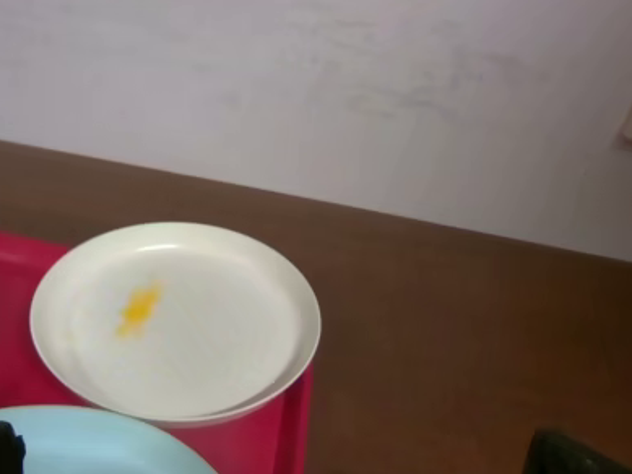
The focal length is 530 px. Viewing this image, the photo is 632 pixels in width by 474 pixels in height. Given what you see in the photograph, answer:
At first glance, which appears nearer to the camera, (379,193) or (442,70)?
(442,70)

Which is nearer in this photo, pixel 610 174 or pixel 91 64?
pixel 91 64

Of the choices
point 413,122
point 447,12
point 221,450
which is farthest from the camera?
point 413,122

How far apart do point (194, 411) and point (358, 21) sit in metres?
0.417

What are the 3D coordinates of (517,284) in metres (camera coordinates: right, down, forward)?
(0.200, 0.049, 0.545)

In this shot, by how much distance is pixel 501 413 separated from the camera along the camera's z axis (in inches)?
14.47

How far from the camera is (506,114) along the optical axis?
23.03 inches

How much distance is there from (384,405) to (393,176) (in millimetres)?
328

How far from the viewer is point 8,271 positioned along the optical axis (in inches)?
14.87

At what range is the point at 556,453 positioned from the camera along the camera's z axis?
0.087m

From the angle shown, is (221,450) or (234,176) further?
(234,176)

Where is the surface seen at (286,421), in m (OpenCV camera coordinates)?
(-0.018, 0.109, 0.306)

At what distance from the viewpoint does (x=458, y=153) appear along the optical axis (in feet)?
1.986

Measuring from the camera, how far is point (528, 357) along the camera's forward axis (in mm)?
434

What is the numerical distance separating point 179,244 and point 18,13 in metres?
0.340

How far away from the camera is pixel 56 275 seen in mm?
342

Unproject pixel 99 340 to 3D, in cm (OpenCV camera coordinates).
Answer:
(-13.9, 6.6, 32.6)

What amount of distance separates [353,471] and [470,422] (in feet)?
0.322

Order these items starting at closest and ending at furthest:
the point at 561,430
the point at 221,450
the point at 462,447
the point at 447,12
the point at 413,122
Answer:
the point at 221,450 < the point at 462,447 < the point at 561,430 < the point at 447,12 < the point at 413,122

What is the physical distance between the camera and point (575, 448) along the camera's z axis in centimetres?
8.3

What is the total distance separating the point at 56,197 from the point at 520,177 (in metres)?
0.501

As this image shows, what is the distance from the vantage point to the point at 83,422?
0.253m

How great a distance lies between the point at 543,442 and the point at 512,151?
0.557 m
